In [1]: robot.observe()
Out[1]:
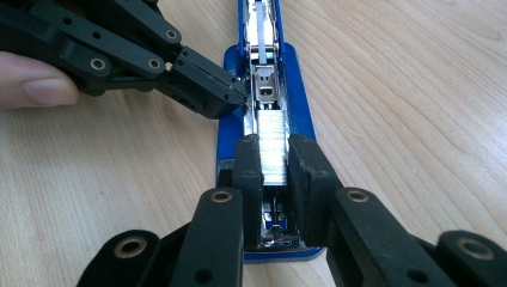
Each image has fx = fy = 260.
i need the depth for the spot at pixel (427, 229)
135 mm
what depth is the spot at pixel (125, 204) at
143 mm
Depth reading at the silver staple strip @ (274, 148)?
102 mm
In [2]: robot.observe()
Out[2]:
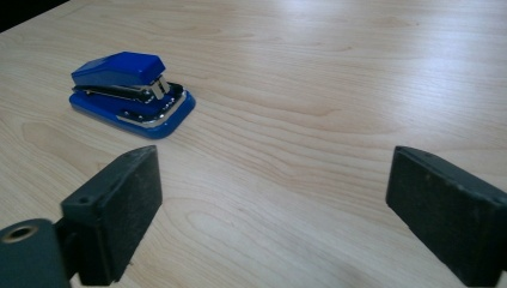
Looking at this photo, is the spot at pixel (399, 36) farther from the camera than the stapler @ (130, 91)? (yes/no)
yes
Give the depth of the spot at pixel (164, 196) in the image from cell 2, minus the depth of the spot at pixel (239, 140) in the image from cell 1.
86 mm
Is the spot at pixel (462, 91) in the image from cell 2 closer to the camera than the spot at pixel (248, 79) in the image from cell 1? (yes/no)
no
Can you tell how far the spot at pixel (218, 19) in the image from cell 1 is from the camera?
199 mm
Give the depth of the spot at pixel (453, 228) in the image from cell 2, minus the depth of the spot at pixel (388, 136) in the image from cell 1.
-90 mm
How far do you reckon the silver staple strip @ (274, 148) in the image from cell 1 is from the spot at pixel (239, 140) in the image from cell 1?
15 mm
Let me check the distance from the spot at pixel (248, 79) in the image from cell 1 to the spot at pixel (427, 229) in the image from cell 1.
125 mm
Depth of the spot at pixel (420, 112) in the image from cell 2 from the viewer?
198 mm
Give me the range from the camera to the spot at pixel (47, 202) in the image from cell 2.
195 mm
